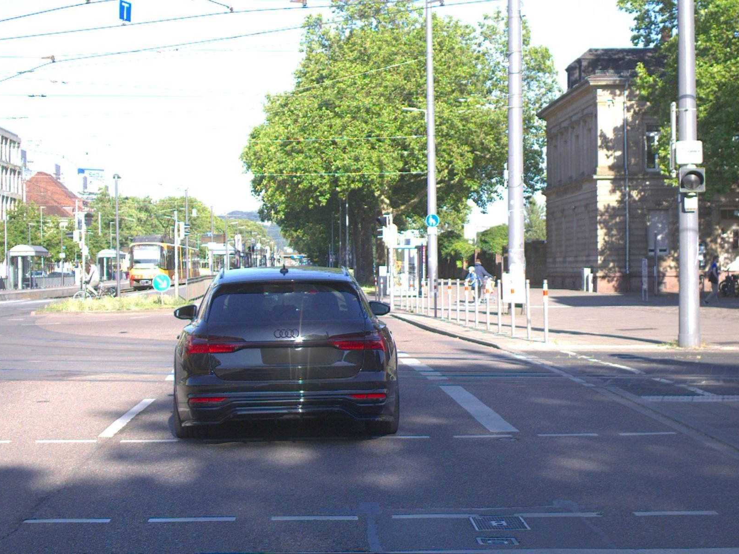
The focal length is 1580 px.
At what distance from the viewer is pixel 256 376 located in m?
12.1

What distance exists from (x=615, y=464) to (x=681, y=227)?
207ft

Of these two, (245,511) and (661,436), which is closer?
(245,511)

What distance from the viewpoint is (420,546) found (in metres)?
8.33

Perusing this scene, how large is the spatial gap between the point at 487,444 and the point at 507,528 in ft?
12.4

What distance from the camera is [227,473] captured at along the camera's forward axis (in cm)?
1128

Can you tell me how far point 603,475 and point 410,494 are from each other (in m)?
1.54

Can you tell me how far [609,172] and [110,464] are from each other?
6281 centimetres

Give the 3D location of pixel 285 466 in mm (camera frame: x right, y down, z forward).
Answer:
(-615, 1382, 11610)

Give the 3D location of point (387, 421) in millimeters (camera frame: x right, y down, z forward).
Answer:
(135, 1100, 12131)

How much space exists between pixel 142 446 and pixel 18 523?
3700 mm

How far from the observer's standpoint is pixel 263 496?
1017 cm

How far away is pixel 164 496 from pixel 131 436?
11.1 feet

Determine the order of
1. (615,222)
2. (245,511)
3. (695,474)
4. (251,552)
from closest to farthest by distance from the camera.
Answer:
(251,552)
(245,511)
(695,474)
(615,222)

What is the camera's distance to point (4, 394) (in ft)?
58.2

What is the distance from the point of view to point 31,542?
28.2 ft

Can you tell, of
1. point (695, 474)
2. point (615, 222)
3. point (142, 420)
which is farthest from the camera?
point (615, 222)

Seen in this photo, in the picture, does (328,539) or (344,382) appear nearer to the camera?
(328,539)

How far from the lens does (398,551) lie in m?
8.22

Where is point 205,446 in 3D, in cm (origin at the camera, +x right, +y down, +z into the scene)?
(-129, 132, 1240)

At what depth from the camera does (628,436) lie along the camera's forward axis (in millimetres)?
13275

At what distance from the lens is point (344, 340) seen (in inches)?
480

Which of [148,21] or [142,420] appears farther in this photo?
[148,21]
